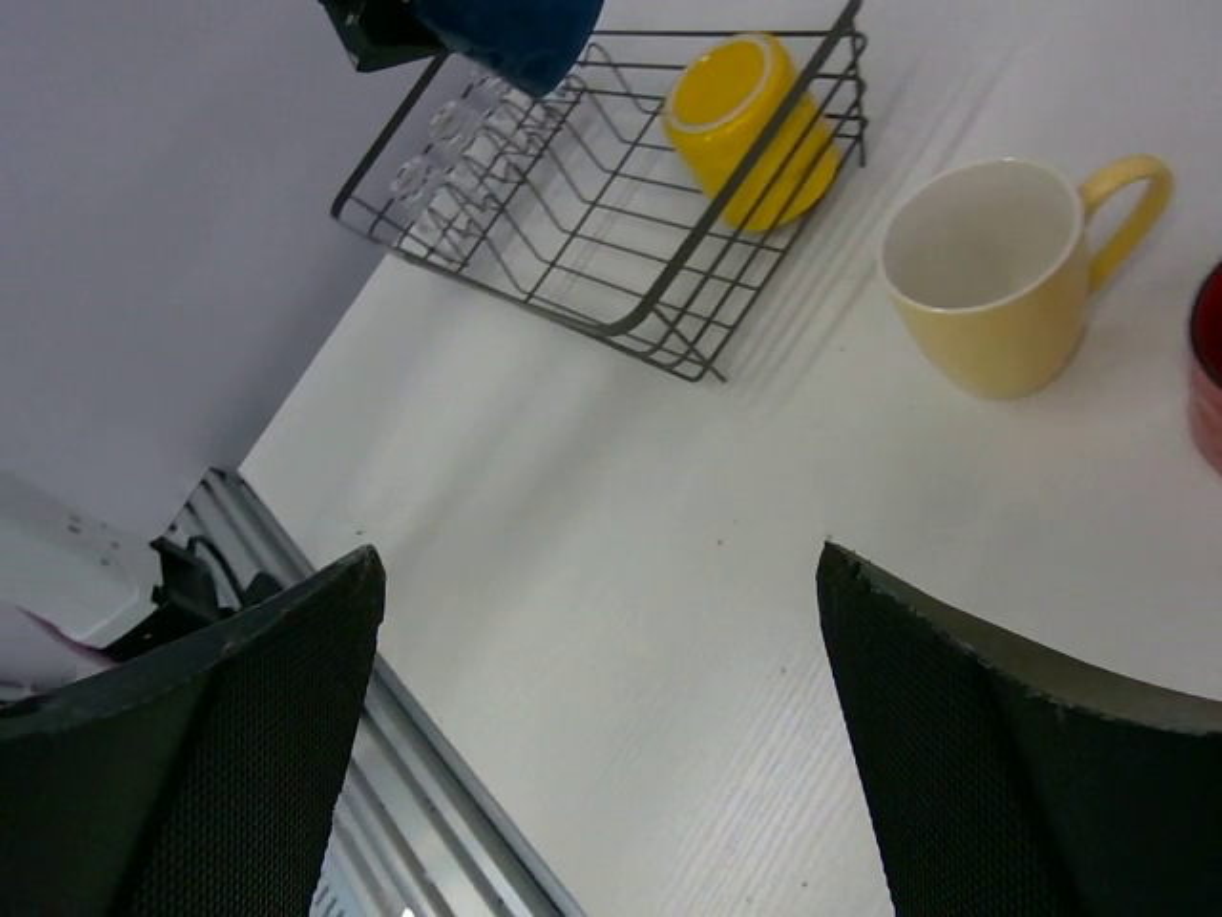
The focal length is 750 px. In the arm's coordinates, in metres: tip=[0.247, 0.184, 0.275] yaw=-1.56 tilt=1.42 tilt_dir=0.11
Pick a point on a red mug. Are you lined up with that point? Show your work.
Red mug: at (1207, 310)
Spot straight below the gripper: (901, 747)
Error right in the image ≈ 0.157 m
Error up in the image ≈ 0.130 m
Image right, in the arm's axes = (cos(yaw), sin(yaw)) = (cos(-1.56), sin(-1.56)) = (0.011, -1.000)
Image up, in the arm's axes = (-sin(yaw), cos(yaw)) = (1.000, 0.011)
Move = error right × image right + error up × image up = 0.157 × (0.011, -1.000) + 0.130 × (1.000, 0.011) = (0.132, -0.156) m
Target = tip + move = (0.247, 0.184) + (0.132, -0.156) = (0.379, 0.028) m
Distance to move = √(0.132² + (-0.156)²) = 0.204 m
Lined up (within 0.02 m)? 0.204 ≥ 0.02, so no
